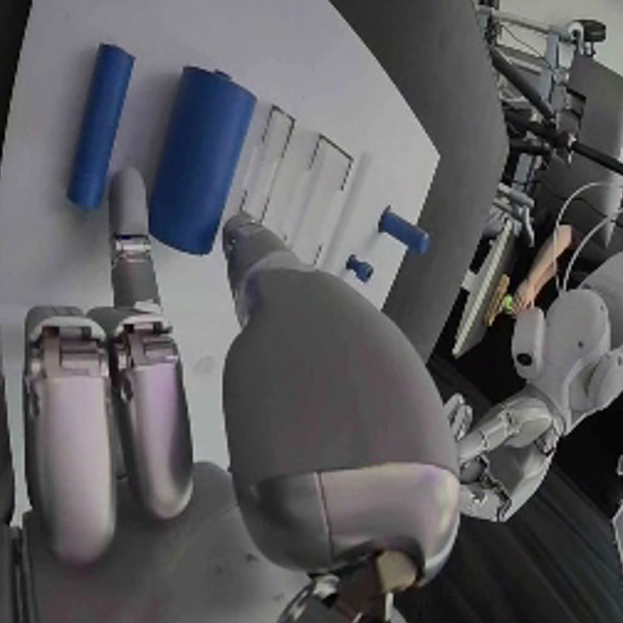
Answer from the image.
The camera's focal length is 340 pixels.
Query: Camera-to-spot at pixel <11, 236> range? [millimeters] Leave out the unit.
Result: 91
Query: Distance of the spot at pixel <273, 13> from the lens? [millimeters] Leave out the unit.
Result: 142
Query: The spot at pixel <13, 379> is how far from the camera? [millimeters] Leave out the unit.
Result: 111
Query: Would you say the spot at pixel <389, 75> or the spot at pixel <174, 221> is farther from the camera?
Result: spot at pixel <389, 75>
